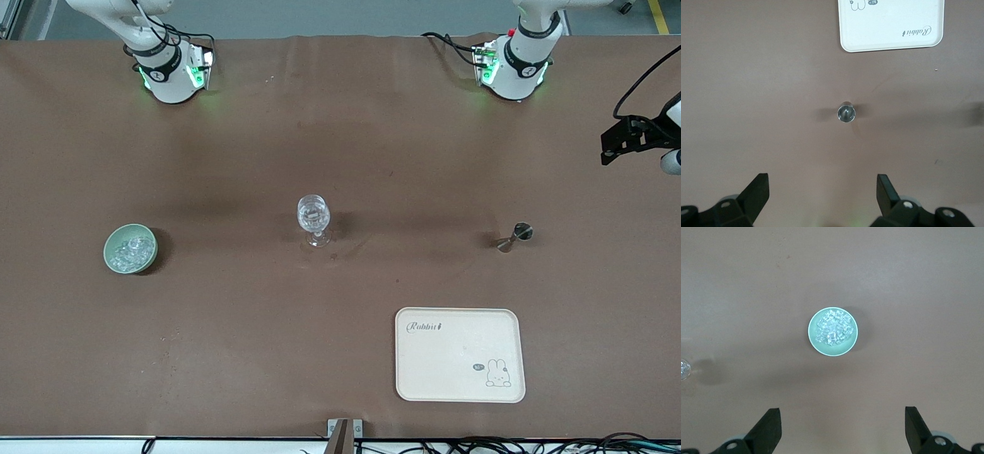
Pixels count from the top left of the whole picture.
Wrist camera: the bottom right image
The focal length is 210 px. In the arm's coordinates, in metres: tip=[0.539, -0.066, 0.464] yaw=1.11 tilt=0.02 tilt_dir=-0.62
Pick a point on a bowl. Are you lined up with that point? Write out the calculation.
Bowl: at (816, 339)
Going straight down, the gripper lands at: (852, 334)
Error right in the image: about -0.101 m
Error up in the image: about -0.013 m
Image right, in the arm's axes = (cos(yaw), sin(yaw)) = (cos(1.11), sin(1.11)) = (0.445, 0.896)
Image up, in the arm's axes = (-sin(yaw), cos(yaw)) = (-0.896, 0.445)
Move = error right * image right + error up * image up = -0.101 * (0.445, 0.896) + (-0.013) * (-0.896, 0.445) = (-0.033, -0.096) m
Goal = tip + move = (0.539, -0.066) + (-0.033, -0.096) = (0.506, -0.162) m
Length of the move = sqrt((-0.033)^2 + (-0.096)^2) = 0.102 m
Lined up (within 0.02 m)? 0.102 >= 0.02, so no
